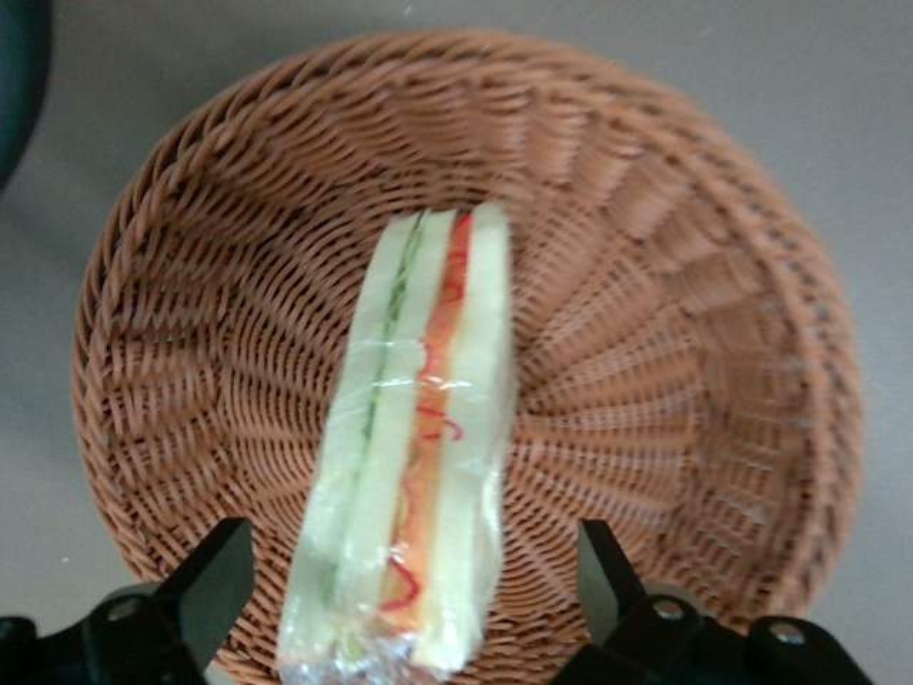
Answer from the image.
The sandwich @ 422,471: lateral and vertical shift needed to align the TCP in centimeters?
right: 0.2 centimetres, then up: 1.9 centimetres
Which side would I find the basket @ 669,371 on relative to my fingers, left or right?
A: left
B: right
B
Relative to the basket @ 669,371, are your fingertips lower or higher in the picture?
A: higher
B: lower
B
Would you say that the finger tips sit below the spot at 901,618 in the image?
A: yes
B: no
B
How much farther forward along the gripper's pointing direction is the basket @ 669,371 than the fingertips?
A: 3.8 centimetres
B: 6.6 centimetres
B
